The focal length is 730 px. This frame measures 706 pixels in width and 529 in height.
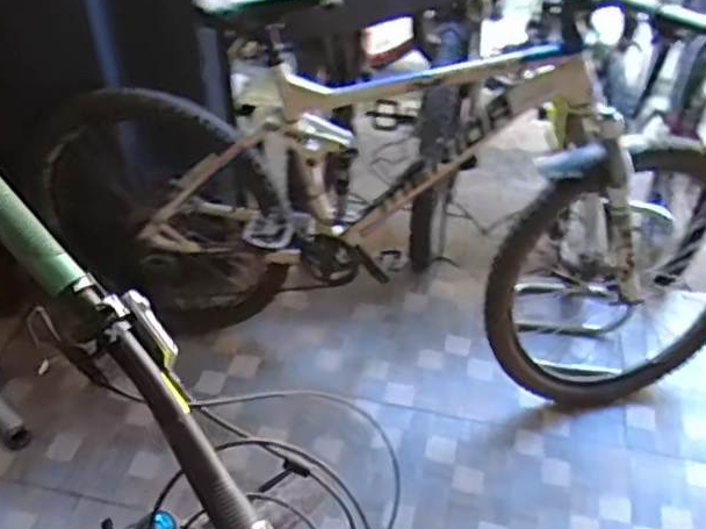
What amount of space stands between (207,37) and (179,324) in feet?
2.381

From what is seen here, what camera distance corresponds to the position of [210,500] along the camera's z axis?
22.39 inches

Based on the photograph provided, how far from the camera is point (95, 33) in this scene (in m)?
1.547

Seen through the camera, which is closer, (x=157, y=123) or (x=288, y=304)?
(x=157, y=123)

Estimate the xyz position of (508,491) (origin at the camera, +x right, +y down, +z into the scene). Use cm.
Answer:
(35.2, 51.4, 162.5)

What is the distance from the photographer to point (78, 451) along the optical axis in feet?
5.406

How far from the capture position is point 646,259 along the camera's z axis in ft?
8.047

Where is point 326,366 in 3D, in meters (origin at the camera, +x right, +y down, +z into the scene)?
(-0.064, 0.254, 1.791)

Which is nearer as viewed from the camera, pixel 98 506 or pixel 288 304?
pixel 98 506

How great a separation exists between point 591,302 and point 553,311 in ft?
0.361

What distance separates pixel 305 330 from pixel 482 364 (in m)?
0.483

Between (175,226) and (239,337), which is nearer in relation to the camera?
(175,226)

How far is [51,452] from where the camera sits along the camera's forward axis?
1.644 m

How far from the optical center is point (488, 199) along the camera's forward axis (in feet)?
7.592

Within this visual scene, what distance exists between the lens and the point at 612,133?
4.573 feet

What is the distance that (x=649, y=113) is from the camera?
2.573 m

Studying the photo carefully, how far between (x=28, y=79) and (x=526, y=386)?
1548 millimetres

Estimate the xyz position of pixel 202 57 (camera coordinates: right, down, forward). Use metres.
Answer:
(-0.327, -0.447, 1.626)

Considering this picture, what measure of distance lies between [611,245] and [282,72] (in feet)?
2.583

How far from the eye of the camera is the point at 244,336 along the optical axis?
6.484ft

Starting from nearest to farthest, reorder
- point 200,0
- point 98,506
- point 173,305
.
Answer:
point 200,0
point 98,506
point 173,305

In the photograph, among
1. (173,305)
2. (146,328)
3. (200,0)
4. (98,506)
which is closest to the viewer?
(146,328)

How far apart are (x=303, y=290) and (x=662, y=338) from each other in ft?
3.032
